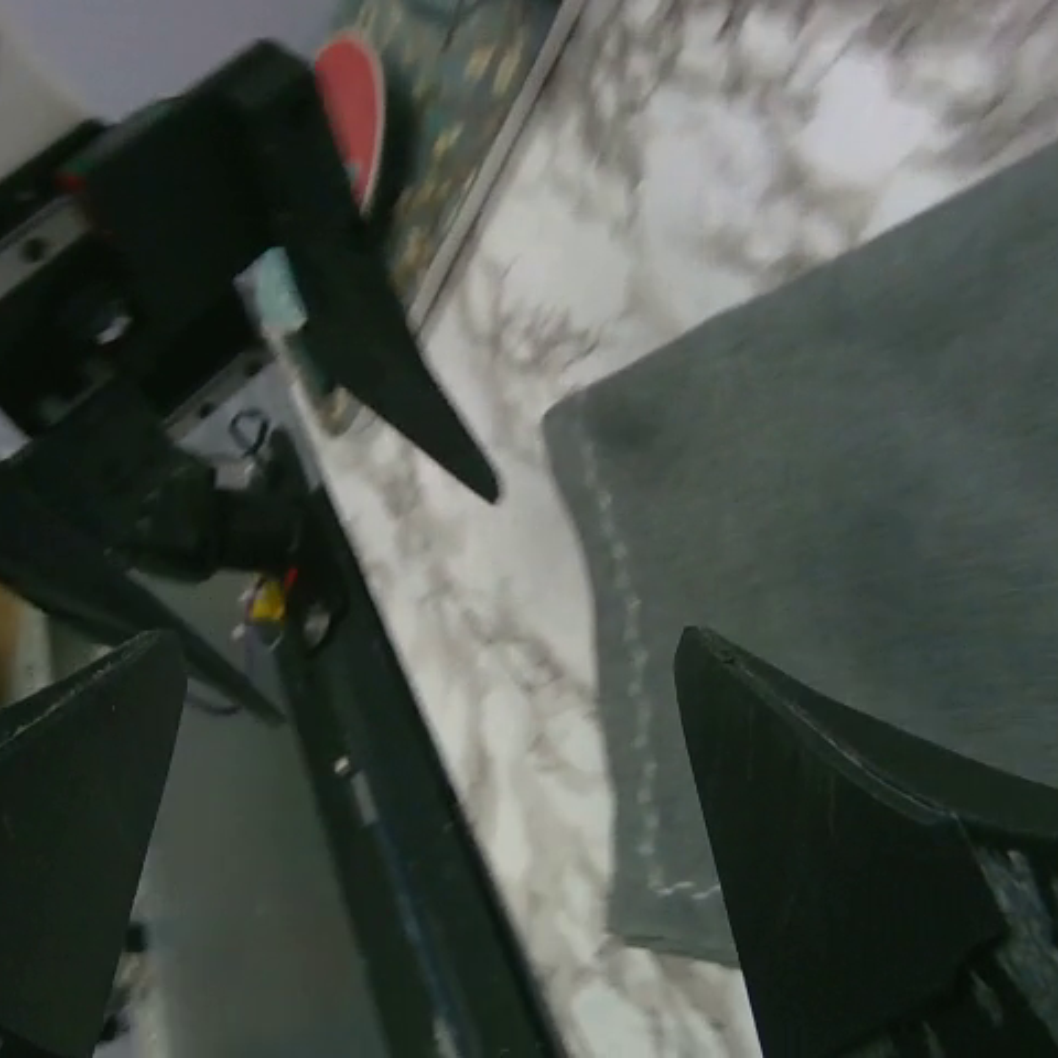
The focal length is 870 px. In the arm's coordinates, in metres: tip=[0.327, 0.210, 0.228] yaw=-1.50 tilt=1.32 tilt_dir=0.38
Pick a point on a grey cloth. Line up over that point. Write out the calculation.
Grey cloth: pixel (884, 474)
Where the gripper would land: (933, 711)
Gap right in the picture ≈ 0.000 m
Gap up in the picture ≈ 0.079 m
Picture right, in the arm's axes = (cos(yaw), sin(yaw)) = (cos(-1.50), sin(-1.50)) = (0.071, -0.997)
Picture up, in the arm's axes = (-sin(yaw), cos(yaw)) = (0.997, 0.071)
Move = gap right × picture right + gap up × picture up = 0.000 × (0.071, -0.997) + 0.079 × (0.997, 0.071) = (0.079, 0.006) m
Target = tip + move = (0.327, 0.210) + (0.079, 0.006) = (0.406, 0.216) m
Distance to move = √(0.079² + 0.006²) = 0.079 m
Already lined up (within 0.02 m)? 0.079 ≥ 0.02, so no
